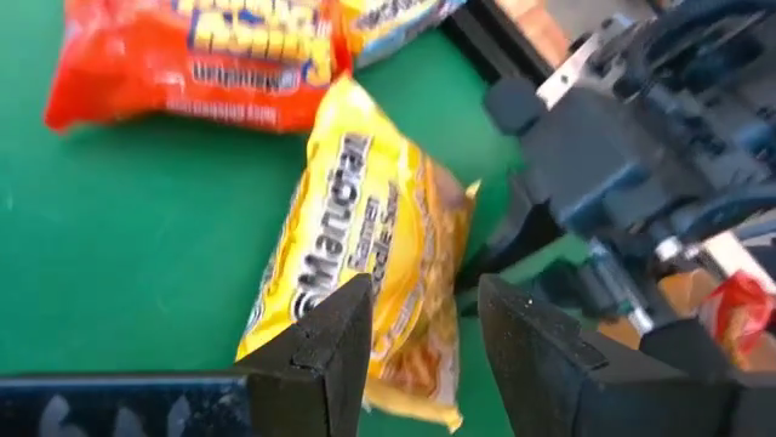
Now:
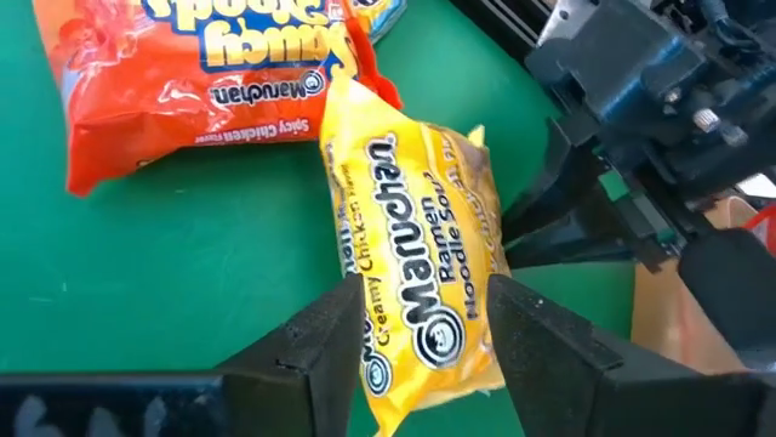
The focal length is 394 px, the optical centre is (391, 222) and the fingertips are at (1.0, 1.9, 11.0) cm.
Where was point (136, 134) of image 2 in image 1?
[116, 88]
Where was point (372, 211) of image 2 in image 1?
[318, 186]
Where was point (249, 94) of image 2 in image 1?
[225, 77]
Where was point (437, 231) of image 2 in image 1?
[368, 227]
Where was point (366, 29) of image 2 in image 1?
[354, 48]
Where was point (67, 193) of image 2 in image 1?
[43, 125]
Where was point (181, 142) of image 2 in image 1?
[154, 105]
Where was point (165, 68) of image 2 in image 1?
[155, 39]
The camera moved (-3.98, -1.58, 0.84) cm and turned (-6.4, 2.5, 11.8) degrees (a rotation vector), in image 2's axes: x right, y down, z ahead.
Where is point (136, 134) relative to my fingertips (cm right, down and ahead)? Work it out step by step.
Match in image 1: (116, 88)
Lens distortion: small
Corrected for the turn = (116, 88) rotated by (6.4, -2.5, -11.8) degrees = (50, 98)
Shift in x = 50 − 136 = -86 px
Pixels from centre = 50 − 391 = -341 px
Depth = (focal length × move right − pixels from centre × move ahead) / shift = (394 × (-3.98) − (-341) × 0.84) / (-86) = (-1568.12 − (-286.44)) / (-86) = -1281.68 / (-86) = 14.9 cm
Right of the camera ≈ -9.8 cm
Down from the camera ≈ -3.4 cm
Offset = (right, down, depth) − fingertips = (-9.8, -3.4, 14.9) − (1.0, 1.9, 11.0) = (-10.8, -5.3, 3.9) cm
If I closed now, would that point be between the fingertips? no
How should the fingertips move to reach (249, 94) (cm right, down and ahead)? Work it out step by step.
Match in image 1: (225, 77)
Lens distortion: small
Corrected for the turn = (225, 77) rotated by (6.4, -2.5, -11.8) degrees = (164, 63)
Shift in x = 164 − 249 = -85 px
Pixels from centre = 164 − 391 = -227 px
Depth = (focal length × move right − pixels from centre × move ahead) / shift = (394 × (-3.98) − (-227) × 0.84) / (-85) = (-1568.12 − (-190.68)) / (-85) = -1377.44 / (-85) = 16.2 cm
Right of the camera = (x − centre x) × depth / focal length = (249 − 391) × 16.2 / 394 = -5.8 cm
Down from the camera = (y − centre y) × depth / focal length = (94 − 222) × 16.2 / 394 = -5.3 cm
Offset = (right, down, depth) − fingertips = (-5.8, -5.3, 16.2) − (1.0, 1.9, 11.0) = (-6.8, -7.2, 5.2) cm
If I closed now, would that point be between the fingertips? no
